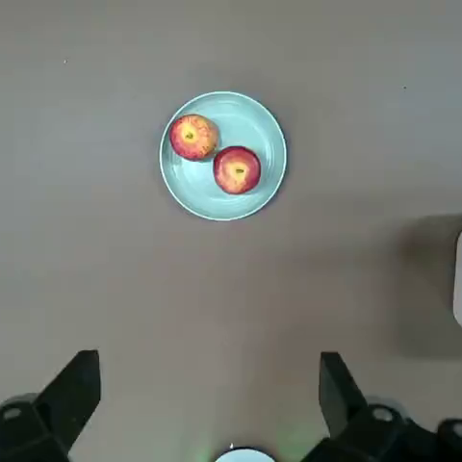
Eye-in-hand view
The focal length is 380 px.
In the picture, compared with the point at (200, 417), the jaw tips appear higher.
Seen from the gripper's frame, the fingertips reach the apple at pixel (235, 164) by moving 7 mm right, 106 mm up and 408 mm forward.
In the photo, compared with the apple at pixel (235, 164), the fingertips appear lower.
